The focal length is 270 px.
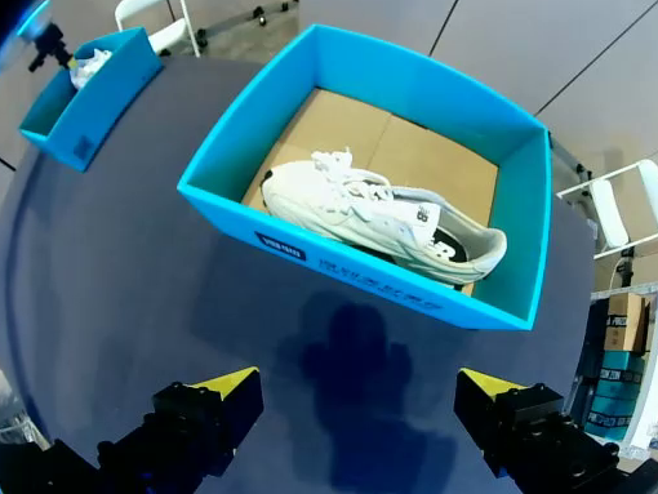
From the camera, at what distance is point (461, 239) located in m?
0.312

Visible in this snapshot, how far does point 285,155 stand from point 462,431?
493mm

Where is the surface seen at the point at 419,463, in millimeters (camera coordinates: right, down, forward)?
(125, 315, 287)

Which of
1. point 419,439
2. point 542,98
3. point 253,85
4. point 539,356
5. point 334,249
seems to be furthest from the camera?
point 542,98

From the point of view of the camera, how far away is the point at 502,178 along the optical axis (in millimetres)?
378

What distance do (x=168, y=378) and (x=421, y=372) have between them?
14.18 inches

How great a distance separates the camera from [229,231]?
327 mm

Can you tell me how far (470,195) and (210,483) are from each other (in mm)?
613

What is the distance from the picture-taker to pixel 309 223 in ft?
0.968

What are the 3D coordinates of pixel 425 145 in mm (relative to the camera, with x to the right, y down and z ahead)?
(152, -170, 403)

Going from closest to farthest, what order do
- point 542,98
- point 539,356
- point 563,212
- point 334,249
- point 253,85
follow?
point 334,249 → point 253,85 → point 539,356 → point 563,212 → point 542,98

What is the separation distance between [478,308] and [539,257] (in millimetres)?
107

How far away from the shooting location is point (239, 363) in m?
0.319

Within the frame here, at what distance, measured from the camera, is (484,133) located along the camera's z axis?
14.05 inches

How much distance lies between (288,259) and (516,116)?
0.385m

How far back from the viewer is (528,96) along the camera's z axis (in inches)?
47.05

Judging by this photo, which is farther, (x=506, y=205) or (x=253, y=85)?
(x=506, y=205)

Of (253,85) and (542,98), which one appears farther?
(542,98)

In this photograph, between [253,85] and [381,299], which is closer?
[253,85]

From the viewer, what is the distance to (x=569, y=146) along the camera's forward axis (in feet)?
4.379

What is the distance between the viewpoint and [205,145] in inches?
9.37

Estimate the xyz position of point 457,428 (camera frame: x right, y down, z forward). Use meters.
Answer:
(0.184, 0.267, 0.301)

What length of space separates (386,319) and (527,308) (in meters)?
0.179
